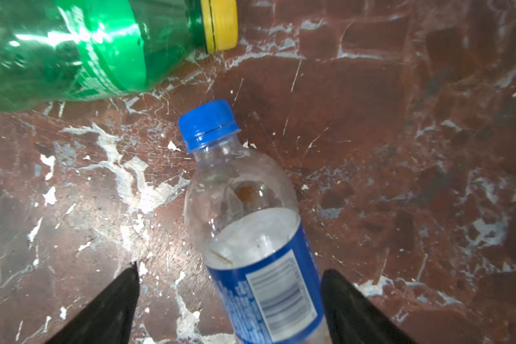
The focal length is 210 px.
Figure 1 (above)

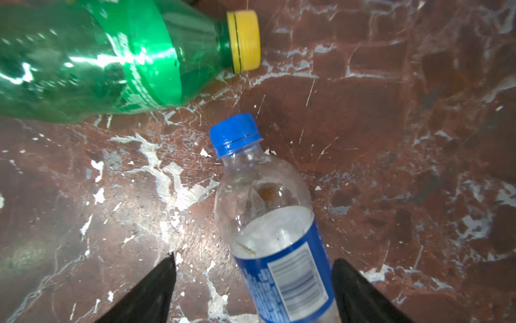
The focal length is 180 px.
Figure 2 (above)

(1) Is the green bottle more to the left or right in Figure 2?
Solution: Left
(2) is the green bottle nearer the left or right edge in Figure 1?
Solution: Left
